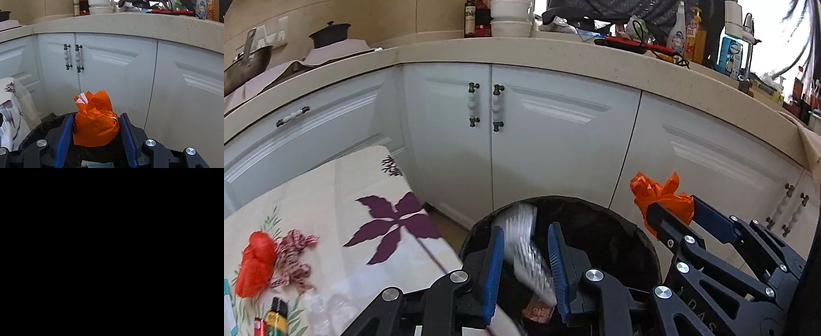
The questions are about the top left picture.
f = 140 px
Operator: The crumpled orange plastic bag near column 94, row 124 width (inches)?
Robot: 1.4 inches
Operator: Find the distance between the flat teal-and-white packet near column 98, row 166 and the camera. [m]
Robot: 0.333 meters
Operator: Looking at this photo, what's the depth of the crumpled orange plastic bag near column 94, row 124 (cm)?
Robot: 10.4 centimeters
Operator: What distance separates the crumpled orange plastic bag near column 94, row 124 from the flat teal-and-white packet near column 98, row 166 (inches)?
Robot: 12.0 inches
